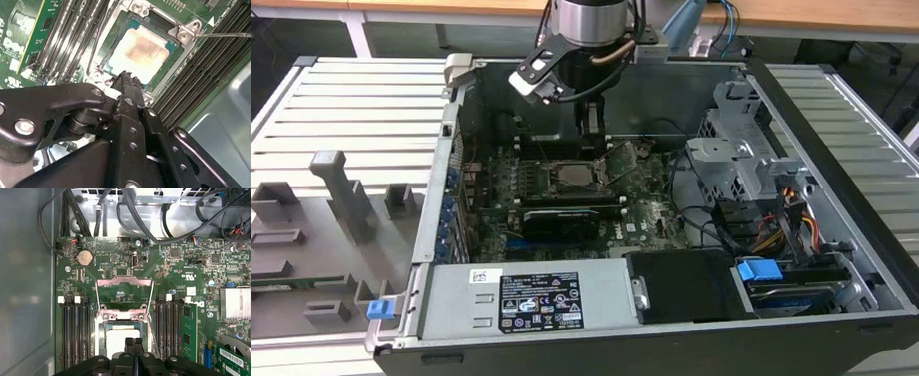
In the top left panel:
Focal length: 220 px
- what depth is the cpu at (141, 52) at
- 18.8 cm
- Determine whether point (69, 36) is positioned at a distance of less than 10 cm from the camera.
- No
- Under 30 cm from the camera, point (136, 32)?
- Yes
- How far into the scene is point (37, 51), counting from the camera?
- 17.7 cm
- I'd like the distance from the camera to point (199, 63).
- 20.2 cm
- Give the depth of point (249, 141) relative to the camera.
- 16.6 cm
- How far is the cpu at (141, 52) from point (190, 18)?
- 4.9 cm
